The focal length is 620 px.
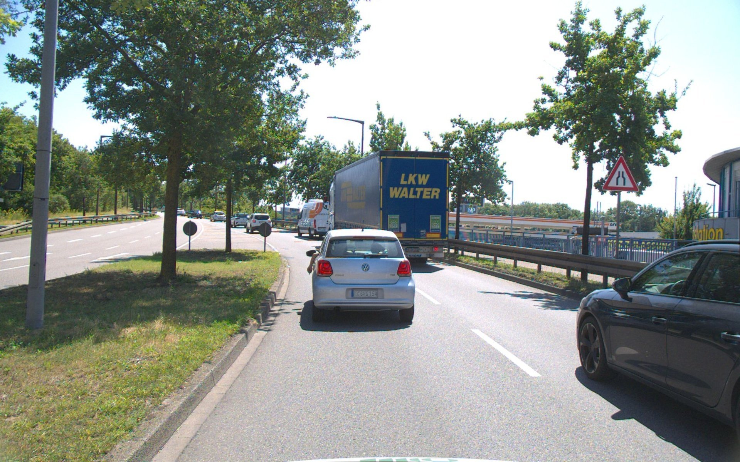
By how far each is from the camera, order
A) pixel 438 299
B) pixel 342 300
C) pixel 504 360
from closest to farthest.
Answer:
1. pixel 504 360
2. pixel 342 300
3. pixel 438 299

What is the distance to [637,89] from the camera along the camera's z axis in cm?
1602

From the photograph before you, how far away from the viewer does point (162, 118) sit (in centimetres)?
1356

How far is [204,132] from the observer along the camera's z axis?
14210mm

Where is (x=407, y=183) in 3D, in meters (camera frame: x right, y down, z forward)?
(1.12, -1.48, 22.09)

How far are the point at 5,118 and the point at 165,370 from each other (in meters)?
35.7

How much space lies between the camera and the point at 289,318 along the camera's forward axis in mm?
10193

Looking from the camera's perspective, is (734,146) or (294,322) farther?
(734,146)

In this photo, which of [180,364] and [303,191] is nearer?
[180,364]

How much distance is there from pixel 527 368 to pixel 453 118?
21.6 meters

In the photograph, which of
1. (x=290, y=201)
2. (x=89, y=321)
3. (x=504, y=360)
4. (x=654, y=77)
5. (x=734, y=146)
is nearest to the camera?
(x=504, y=360)

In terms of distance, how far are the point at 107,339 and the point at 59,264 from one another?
16147mm

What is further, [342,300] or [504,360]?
[342,300]

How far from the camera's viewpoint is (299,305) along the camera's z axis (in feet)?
38.6

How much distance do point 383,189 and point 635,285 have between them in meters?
16.5

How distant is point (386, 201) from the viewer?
22.0 m

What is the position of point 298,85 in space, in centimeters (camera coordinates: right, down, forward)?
(-220, -388, 1779)

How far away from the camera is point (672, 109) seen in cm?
1553

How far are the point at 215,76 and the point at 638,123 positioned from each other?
30.7 feet

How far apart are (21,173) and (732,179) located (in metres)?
40.7

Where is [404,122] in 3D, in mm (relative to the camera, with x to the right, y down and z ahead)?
(1845, -6515, 40477)

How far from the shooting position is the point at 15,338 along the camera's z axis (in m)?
7.54

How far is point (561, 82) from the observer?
639 inches
